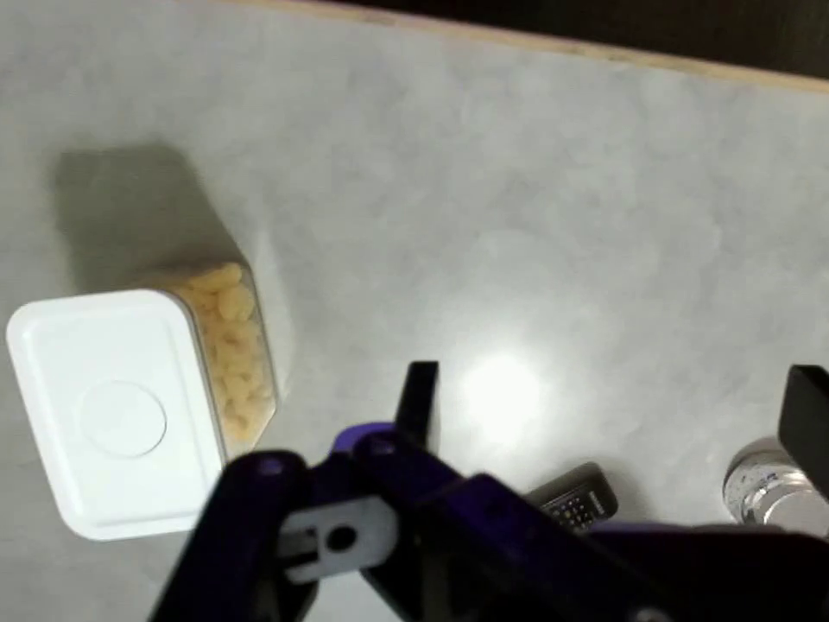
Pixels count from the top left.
Between the gray tabletop at (593, 207) and the round inset at (121, 418), the nearer to the camera turns out to be the round inset.
The width of the round inset at (121, 418) is 5.1 cm.
